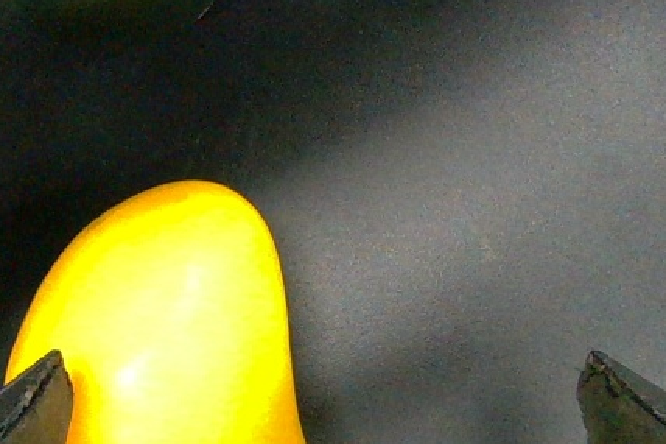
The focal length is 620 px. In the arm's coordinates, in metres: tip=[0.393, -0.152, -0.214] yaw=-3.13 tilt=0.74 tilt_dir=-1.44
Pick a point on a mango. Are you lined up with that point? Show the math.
Mango: at (175, 394)
Going straight down, the gripper lands at: (315, 366)
Error right in the image ~ -0.023 m
Error up in the image ~ -0.005 m
Image right, in the arm's axes = (cos(yaw), sin(yaw)) = (cos(-3.13), sin(-3.13)) = (-1.000, -0.012)
Image up, in the arm's axes = (-sin(yaw), cos(yaw)) = (0.012, -1.000)
Move = error right * image right + error up * image up = -0.023 * (-1.000, -0.012) + (-0.005) * (0.012, -1.000) = (0.023, 0.005) m
Goal = tip + move = (0.393, -0.152) + (0.023, 0.005) = (0.416, -0.147) m
Distance to move = sqrt(0.023**2 + 0.005**2) = 0.024 m
Lined up (within 0.02 m)? 0.024 >= 0.02, so no
